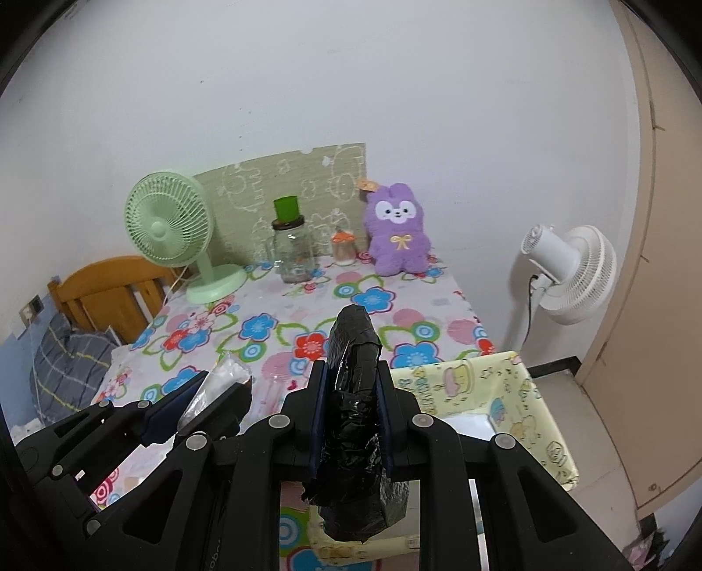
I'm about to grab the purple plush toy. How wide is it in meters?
0.117 meters
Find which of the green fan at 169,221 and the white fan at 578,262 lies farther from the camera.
The white fan
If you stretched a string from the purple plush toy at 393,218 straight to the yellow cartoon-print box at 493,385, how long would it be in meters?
0.414 meters
